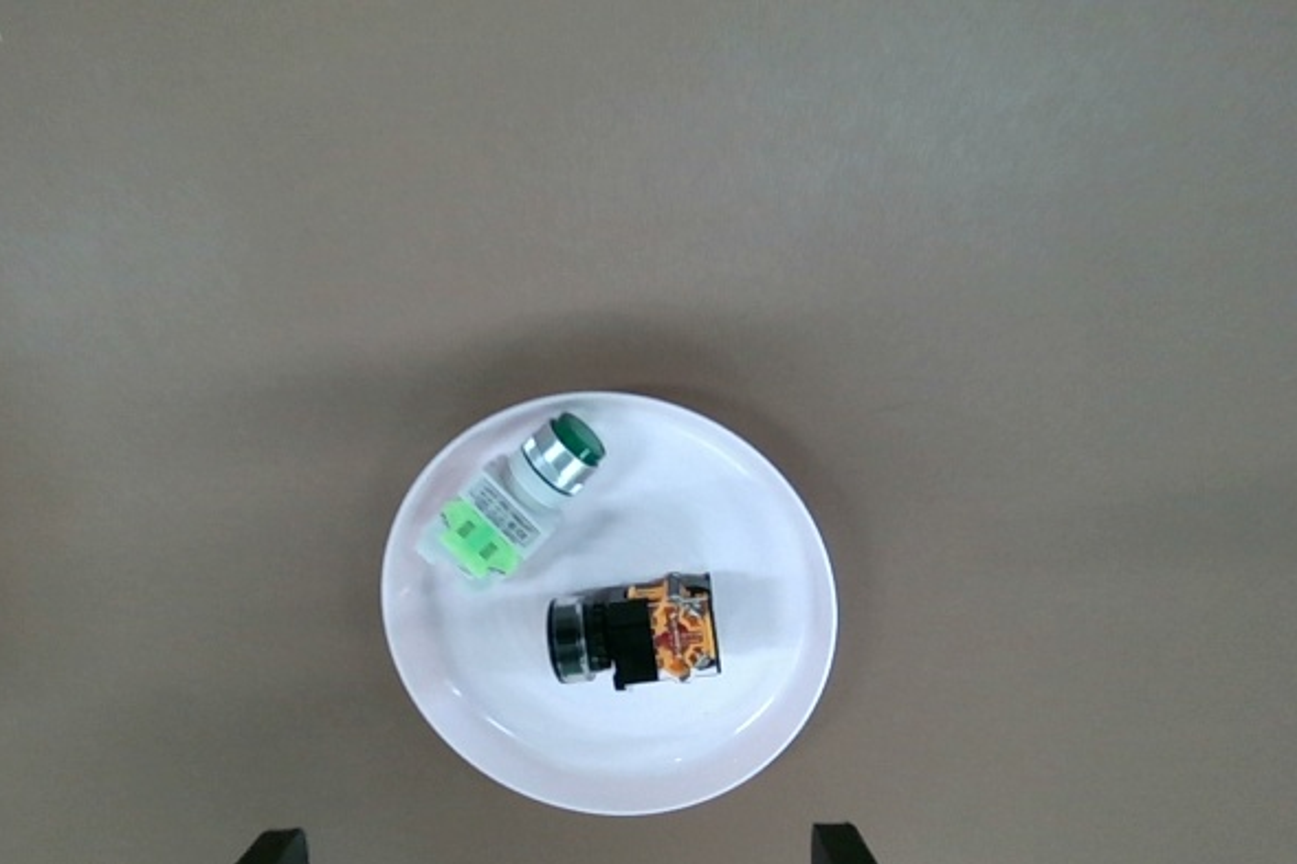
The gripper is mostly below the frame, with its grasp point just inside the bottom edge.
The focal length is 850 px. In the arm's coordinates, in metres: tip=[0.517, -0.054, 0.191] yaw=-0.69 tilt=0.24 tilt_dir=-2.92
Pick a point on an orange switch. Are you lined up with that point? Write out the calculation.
Orange switch: at (636, 632)
Where the gripper would land: (655, 534)
Gap right in the picture ≈ -0.004 m
Gap up in the picture ≈ -0.029 m
Picture right, in the arm's axes = (cos(yaw), sin(yaw)) = (cos(-0.69), sin(-0.69)) = (0.771, -0.637)
Picture up, in the arm's axes = (-sin(yaw), cos(yaw)) = (0.637, 0.771)
Move = gap right × picture right + gap up × picture up = -0.004 × (0.771, -0.637) + (-0.029) × (0.637, 0.771) = (-0.022, -0.020) m
Target = tip + move = (0.517, -0.054) + (-0.022, -0.020) = (0.495, -0.074) m
Length of the move = √((-0.022)² + (-0.020)²) = 0.030 m
Lined up (within 0.02 m)? 0.030 ≥ 0.02, so no
